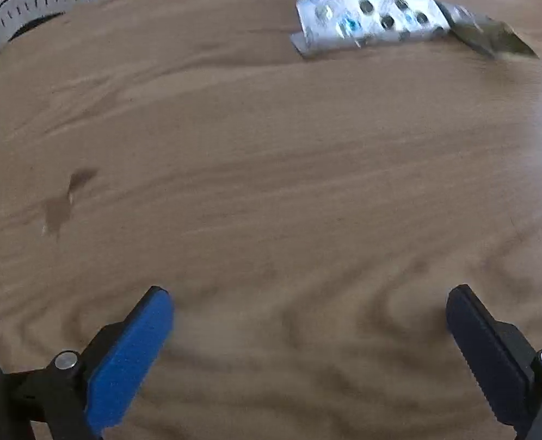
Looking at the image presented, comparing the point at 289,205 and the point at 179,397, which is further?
the point at 289,205

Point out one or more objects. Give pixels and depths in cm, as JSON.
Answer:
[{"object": "oval wooden table", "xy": [284, 181], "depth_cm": 14.5}, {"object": "small green wrapper", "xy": [494, 37], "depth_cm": 17.5}, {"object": "silver blister pack", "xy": [369, 20], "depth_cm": 17.1}]

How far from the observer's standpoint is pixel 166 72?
0.192 metres

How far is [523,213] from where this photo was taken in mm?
124

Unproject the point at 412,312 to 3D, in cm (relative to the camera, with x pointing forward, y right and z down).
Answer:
(11.3, 5.1, 3.5)

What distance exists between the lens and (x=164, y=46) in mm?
208

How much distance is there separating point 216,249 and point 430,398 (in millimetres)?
100

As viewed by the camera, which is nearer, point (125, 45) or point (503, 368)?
point (503, 368)

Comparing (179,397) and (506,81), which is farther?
(506,81)

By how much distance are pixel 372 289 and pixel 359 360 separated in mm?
27

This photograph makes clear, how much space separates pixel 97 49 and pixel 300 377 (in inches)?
10.72

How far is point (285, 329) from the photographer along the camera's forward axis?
0.116 meters

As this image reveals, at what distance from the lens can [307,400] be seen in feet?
0.338

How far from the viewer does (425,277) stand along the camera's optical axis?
0.118 m

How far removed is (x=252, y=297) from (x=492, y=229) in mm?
106

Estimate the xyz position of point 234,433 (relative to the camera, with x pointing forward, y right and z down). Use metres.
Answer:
(0.099, -0.015, 0.074)

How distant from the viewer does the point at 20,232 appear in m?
0.146

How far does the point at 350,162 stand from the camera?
0.146 meters
